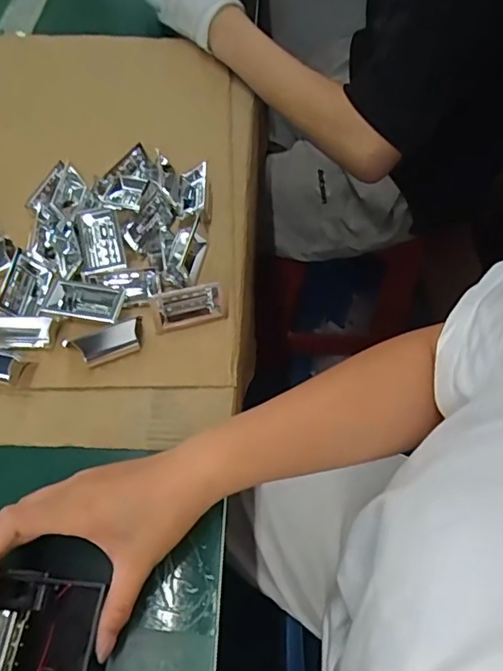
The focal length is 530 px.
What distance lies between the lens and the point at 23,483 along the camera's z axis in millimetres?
401

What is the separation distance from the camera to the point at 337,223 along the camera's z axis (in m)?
0.850

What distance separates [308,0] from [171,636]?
3.359ft

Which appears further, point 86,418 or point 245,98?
point 245,98

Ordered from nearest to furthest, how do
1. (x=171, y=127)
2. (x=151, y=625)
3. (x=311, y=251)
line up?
(x=151, y=625) → (x=171, y=127) → (x=311, y=251)

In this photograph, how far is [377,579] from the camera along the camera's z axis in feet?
0.995

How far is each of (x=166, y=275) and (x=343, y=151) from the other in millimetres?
259

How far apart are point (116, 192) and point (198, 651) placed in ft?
1.354

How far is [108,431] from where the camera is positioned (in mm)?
425

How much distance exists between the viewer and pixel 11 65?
2.149 ft

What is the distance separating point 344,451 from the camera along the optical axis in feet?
1.287

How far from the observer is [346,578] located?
1.298ft

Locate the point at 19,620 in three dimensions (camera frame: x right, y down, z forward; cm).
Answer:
(-14.6, 17.9, 33.6)

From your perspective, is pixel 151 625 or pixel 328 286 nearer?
pixel 151 625

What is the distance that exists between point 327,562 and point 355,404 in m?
0.253

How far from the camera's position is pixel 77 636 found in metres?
0.348

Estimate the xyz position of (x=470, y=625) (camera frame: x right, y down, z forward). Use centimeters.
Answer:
(9.6, 12.7, 23.4)

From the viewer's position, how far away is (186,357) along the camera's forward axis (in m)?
0.461

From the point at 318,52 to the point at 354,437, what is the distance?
0.958m

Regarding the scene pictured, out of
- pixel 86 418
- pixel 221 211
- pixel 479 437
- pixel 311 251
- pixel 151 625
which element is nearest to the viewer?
pixel 479 437

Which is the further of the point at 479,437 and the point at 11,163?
the point at 11,163

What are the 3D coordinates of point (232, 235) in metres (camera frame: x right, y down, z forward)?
(-0.019, -0.100, 0.537)

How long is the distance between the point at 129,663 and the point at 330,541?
0.265 meters
